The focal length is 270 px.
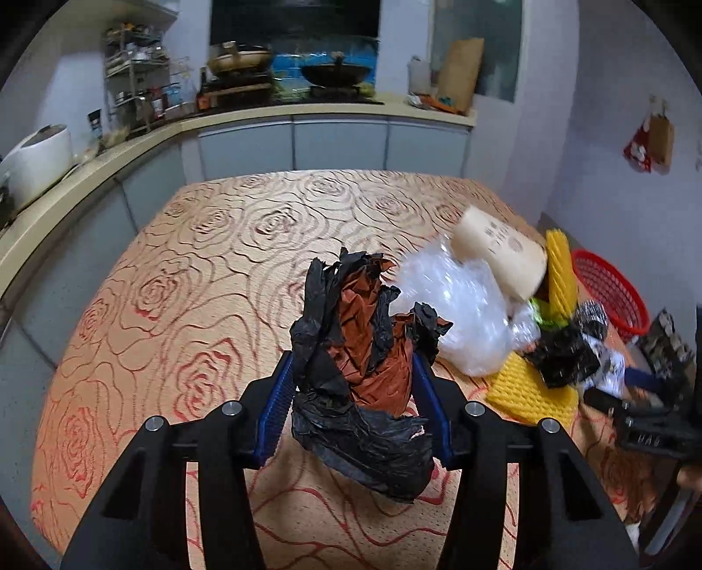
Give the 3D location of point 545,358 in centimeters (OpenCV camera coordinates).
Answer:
(14.2, 4.9, 15.6)

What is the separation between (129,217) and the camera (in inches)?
19.25

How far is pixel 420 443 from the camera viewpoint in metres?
0.083

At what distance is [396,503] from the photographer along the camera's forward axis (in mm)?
122

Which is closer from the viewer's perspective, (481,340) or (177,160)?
(481,340)

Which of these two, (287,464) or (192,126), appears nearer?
(287,464)

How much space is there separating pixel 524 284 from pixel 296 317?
0.191 metres

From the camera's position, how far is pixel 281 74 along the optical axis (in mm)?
1059

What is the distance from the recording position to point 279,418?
0.277 feet

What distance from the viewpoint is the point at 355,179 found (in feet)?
1.510

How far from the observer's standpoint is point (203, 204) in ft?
1.268

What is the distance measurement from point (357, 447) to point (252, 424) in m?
0.040

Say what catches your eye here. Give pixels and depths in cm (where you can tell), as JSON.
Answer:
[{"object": "rice cooker", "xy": [35, 162]}, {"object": "beige paper cup", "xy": [500, 250], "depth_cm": 19.8}, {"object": "rose-patterned tablecloth", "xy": [198, 272], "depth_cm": 26.3}, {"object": "kitchen counter", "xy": [132, 149]}]

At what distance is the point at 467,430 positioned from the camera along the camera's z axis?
67 mm

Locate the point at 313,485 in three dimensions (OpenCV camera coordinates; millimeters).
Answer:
(-22, 114, 129)

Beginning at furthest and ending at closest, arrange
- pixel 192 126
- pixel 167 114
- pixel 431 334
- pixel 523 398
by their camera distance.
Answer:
pixel 167 114 > pixel 192 126 > pixel 523 398 > pixel 431 334

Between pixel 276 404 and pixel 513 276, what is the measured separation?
0.645ft

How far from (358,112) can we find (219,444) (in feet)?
3.486
